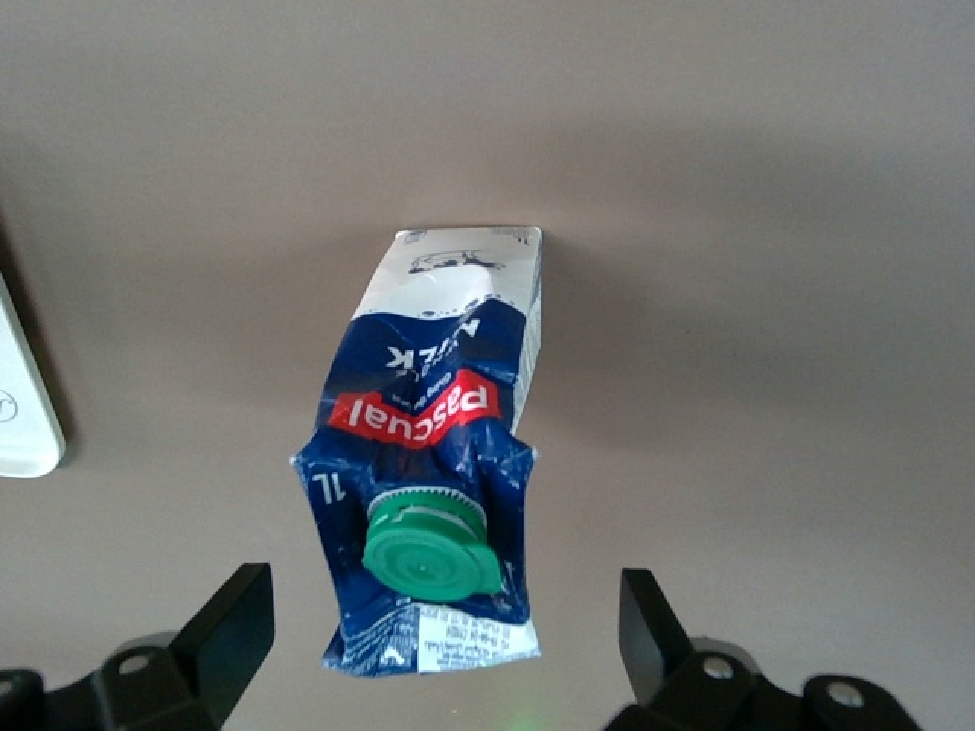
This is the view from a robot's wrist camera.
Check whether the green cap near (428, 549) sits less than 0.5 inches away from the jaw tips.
No

